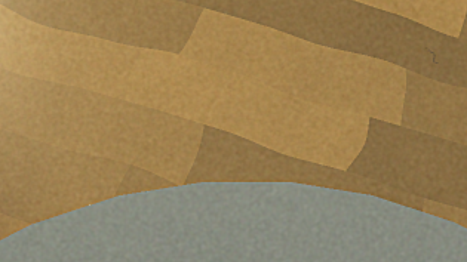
1. Where does the spot at (34,98) sit, left or right, with respect to the gripper? Return JSON.
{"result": "left"}
2. How far in the gripper's pointing direction does the spot at (34,98) lie beyond the fingertips (centimeters)? Return JSON.
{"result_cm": 7.7}
3. hand lined up w/ the spot at (451,163) to within 4 cm? Return JSON.
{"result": false}
4. How far must you still advance to be level with the spot at (451,163) (centimeters)? Return JSON.
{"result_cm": 7.0}
